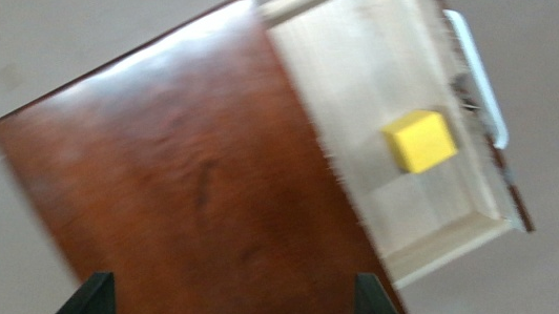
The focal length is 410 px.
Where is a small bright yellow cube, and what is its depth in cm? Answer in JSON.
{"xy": [419, 138], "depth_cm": 41.9}
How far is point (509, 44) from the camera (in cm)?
57.3
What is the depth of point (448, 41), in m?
0.396
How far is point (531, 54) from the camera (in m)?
0.576
